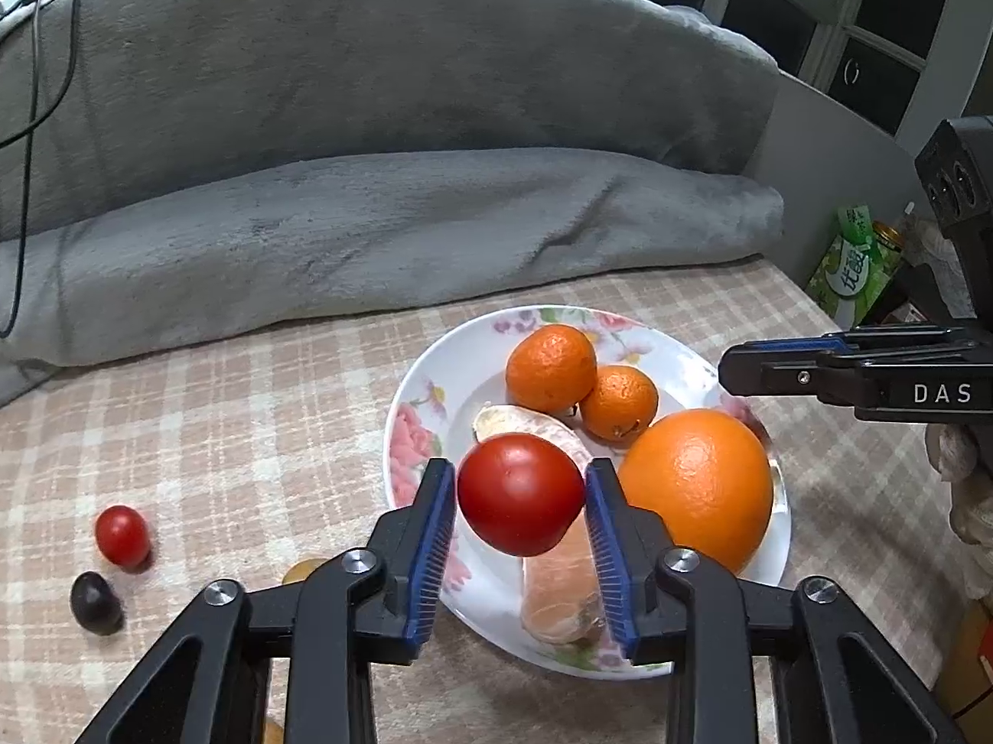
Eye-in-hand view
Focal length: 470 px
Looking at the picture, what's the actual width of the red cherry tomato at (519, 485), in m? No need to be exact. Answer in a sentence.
To grasp the red cherry tomato at (519, 485), the gripper must open about 0.03 m.
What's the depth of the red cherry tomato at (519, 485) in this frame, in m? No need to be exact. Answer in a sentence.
Measured from the camera, the red cherry tomato at (519, 485) is 0.11 m away.
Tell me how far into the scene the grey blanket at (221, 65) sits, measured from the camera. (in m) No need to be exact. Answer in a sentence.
The distance between the camera and the grey blanket at (221, 65) comes out to 0.17 m.
